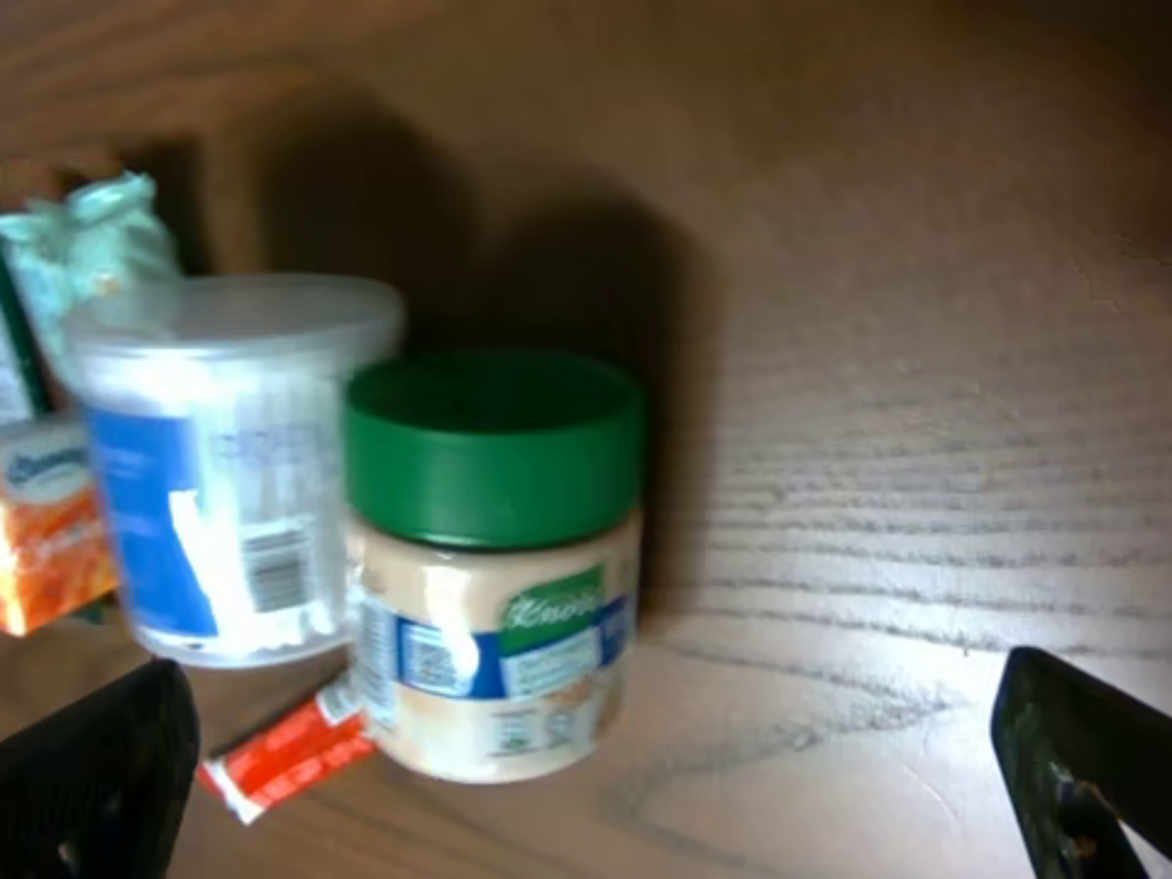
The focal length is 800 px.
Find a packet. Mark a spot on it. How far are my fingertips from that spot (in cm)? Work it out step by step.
Where the fingertips would meet: at (579, 727), depth ≈ 9.5 cm
Packet: at (15, 467), depth ≈ 28.0 cm
Ahead = object depth - fingertip depth = 28.0 - 9.5 = 18.5 cm
Right of the fingertips ≈ -20.1 cm
Down from the fingertips ≈ -2.4 cm
Distance = √(ahead² + right² + down²) = √(18.5² + (-20.1)² + (-2.4)²) = 27.4 cm
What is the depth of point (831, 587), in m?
0.18
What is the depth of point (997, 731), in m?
0.10
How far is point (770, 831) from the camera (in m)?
0.21
